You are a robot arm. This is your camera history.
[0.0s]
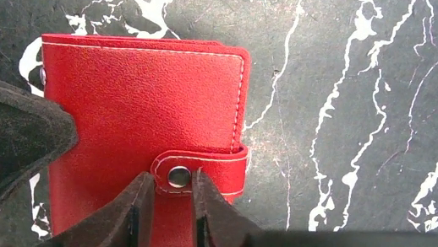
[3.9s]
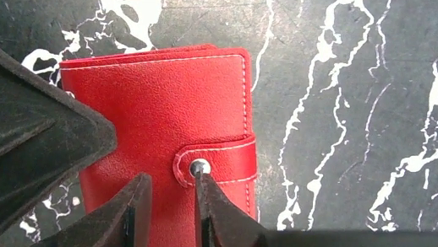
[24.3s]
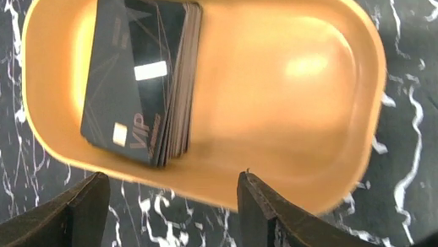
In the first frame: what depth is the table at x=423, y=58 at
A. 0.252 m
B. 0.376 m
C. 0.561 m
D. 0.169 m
D. 0.169 m

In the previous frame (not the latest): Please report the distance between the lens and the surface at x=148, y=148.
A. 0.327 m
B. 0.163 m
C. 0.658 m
B. 0.163 m

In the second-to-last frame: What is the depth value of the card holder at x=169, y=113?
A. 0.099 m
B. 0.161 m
B. 0.161 m

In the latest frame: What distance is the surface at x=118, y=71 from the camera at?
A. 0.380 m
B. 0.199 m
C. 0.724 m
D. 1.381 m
B. 0.199 m

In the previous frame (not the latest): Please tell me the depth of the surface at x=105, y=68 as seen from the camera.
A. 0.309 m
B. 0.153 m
B. 0.153 m

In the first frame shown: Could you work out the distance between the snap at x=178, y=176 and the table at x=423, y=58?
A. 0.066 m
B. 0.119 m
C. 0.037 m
B. 0.119 m

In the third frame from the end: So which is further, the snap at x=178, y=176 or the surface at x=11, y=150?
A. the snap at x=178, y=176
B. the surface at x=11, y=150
A. the snap at x=178, y=176

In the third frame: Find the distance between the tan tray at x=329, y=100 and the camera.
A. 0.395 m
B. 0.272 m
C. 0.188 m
C. 0.188 m

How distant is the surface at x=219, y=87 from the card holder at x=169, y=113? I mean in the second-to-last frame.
0.024 m.

